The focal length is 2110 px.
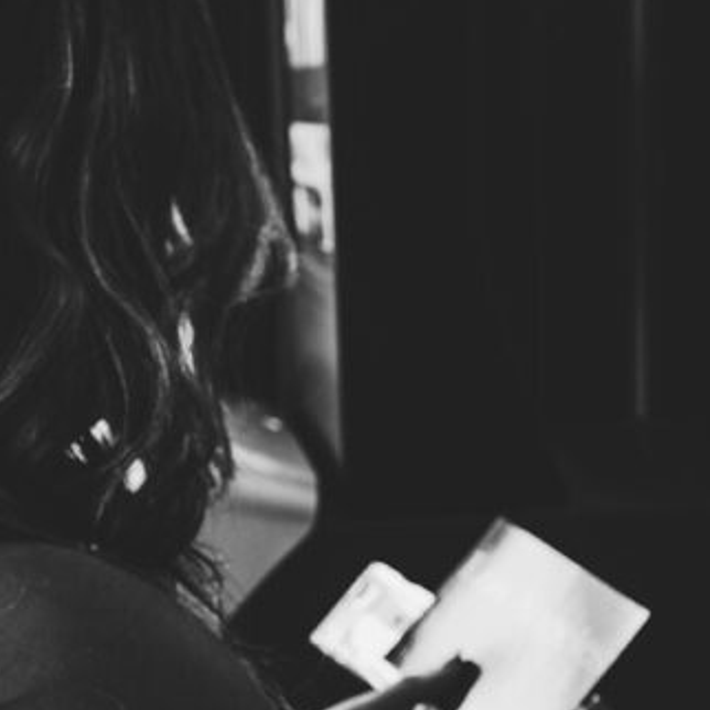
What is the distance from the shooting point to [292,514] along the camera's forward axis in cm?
158

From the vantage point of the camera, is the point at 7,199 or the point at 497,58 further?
the point at 497,58

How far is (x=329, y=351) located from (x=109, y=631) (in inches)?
36.1

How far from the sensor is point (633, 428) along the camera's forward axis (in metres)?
2.02

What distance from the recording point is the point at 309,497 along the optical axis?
5.19ft

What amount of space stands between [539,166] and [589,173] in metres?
0.05

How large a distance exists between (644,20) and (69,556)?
1.35m

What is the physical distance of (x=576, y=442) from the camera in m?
1.95

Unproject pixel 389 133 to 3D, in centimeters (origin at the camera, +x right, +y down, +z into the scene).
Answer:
(3, -17, 160)

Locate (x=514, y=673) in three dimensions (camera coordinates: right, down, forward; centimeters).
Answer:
(9, 18, 120)

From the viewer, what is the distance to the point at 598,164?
6.80ft

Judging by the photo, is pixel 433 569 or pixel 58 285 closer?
pixel 58 285

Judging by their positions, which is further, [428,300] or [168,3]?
[428,300]

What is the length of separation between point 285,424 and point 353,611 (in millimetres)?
584

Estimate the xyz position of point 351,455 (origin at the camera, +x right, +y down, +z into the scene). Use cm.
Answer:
(0, 8, 161)

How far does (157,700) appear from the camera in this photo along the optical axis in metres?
0.74

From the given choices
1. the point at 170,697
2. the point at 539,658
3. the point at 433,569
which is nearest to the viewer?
the point at 170,697

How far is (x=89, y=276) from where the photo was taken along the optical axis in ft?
2.75

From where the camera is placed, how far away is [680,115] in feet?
6.65

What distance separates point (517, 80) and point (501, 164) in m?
0.08

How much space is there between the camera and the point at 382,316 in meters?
1.61

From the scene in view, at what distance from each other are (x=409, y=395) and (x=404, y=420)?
0.06 feet

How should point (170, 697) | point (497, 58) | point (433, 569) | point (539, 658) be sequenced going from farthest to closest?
point (497, 58), point (433, 569), point (539, 658), point (170, 697)
